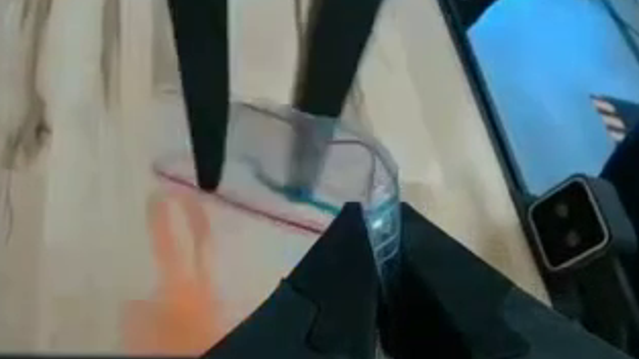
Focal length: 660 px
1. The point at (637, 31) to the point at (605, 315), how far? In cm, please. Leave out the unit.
255.2
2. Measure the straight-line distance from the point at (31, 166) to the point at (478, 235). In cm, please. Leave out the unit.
24.0
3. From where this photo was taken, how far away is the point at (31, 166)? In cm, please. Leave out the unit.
27.1
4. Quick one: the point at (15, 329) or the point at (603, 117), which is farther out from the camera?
point at (603, 117)
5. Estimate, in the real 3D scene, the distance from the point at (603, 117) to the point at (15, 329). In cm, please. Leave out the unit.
205.8
